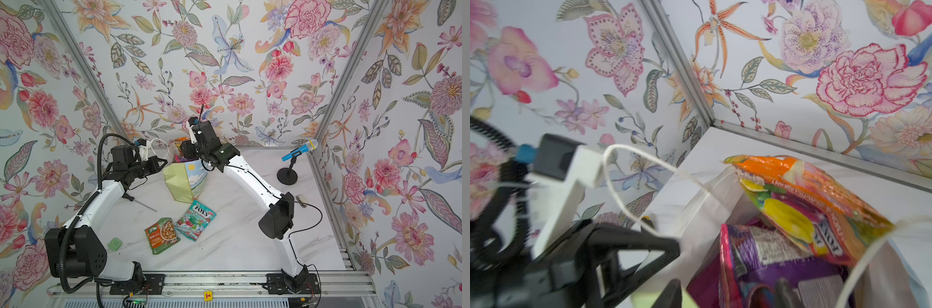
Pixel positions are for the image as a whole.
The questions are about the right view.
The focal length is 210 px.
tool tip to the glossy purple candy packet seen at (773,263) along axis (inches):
3.2
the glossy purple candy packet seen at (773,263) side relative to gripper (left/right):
right
